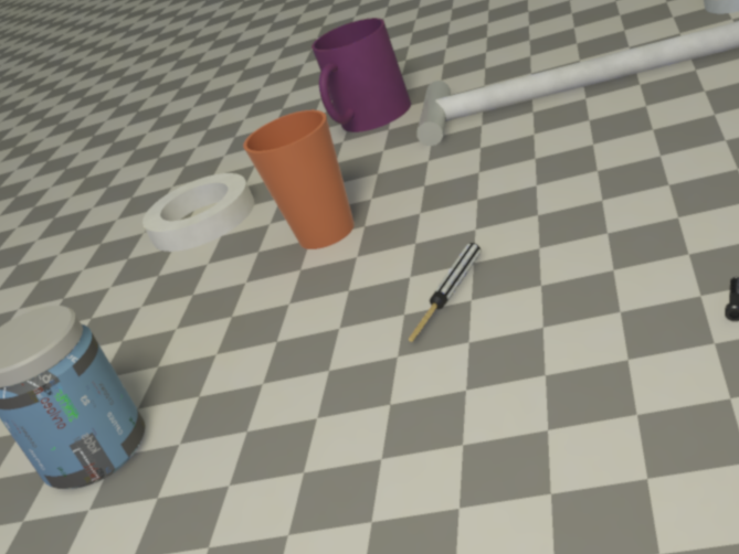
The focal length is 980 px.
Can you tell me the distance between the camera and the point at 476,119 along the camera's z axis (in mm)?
1028

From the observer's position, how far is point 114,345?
34.31 inches

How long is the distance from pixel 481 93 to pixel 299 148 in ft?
0.87

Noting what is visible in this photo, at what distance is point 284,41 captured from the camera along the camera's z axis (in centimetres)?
153.0

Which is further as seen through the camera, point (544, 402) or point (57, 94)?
point (57, 94)

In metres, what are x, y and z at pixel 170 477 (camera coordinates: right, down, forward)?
(-0.138, 0.139, 0.681)

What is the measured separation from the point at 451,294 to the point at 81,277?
1.489ft

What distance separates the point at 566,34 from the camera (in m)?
1.15

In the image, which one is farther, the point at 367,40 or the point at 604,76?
the point at 367,40

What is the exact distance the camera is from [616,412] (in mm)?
586

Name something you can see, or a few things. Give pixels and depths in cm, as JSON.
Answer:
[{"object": "jar", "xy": [59, 397], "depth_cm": 66.4}, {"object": "cup", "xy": [303, 177], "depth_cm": 85.3}, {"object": "hammer", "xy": [571, 77], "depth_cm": 99.3}]

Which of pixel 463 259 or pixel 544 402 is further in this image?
pixel 463 259

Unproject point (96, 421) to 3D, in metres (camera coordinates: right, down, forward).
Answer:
(-0.190, 0.100, 0.685)

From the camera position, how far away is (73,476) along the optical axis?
69.3 centimetres

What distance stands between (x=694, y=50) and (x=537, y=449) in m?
0.54

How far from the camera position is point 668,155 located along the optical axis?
82.9 centimetres

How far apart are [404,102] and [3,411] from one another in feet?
1.97

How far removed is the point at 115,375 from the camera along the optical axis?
0.71 metres
